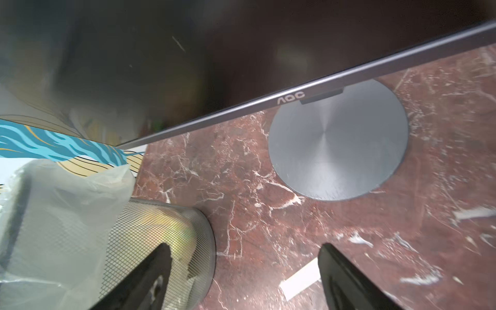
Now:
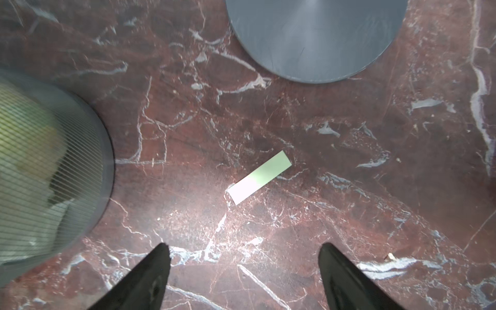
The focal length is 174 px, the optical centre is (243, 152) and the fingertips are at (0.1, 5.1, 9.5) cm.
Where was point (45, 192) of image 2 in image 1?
[186, 271]
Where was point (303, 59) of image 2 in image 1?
[322, 184]
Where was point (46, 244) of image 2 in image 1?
[184, 303]
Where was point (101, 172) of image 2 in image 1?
[209, 260]
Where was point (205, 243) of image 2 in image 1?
out of view
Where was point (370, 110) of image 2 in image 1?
[401, 221]
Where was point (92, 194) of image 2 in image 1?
[205, 274]
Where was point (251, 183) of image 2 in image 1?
[297, 282]
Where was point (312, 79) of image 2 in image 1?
[332, 198]
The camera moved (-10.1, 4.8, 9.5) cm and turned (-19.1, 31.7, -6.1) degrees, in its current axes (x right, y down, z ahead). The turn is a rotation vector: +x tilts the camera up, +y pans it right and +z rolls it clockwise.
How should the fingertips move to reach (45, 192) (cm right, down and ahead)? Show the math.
In image 1: (186, 271)
Lens distortion: small, but non-square pixels can throw off triangulation
Depth by eye ≈ 16.0 cm
Right of the camera ≈ -18.2 cm
Down from the camera ≈ 3.5 cm
Offset = (right, down, depth) − fingertips = (-18.2, 3.5, 16.0) − (0.1, 5.1, 9.5) = (-18.3, -1.6, 6.5) cm
Would the fingertips close on that exact spot? no
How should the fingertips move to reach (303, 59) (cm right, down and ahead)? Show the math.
In image 1: (322, 184)
Lens distortion: small
With the camera's turn undone = (322, 184) rotated by (19.1, -31.7, 6.1) degrees = (219, 126)
Disparity in x = 219 − 303 = -84 px
Pixels from centre = 219 − 243 = -24 px
Depth = (focal length × move right − pixels from centre × move ahead) / disparity = (174 × (-10.1) − (-24) × 9.5) / (-84) = (-1757.4 − (-228)) / (-84) = -1529.4 / (-84) = 18.2 cm
Right of the camera ≈ 6.2 cm
Down from the camera ≈ -9.1 cm
Offset = (right, down, depth) − fingertips = (6.2, -9.1, 18.2) − (0.1, 5.1, 9.5) = (6.1, -14.2, 8.7) cm
Would the fingertips close on that exact spot? no
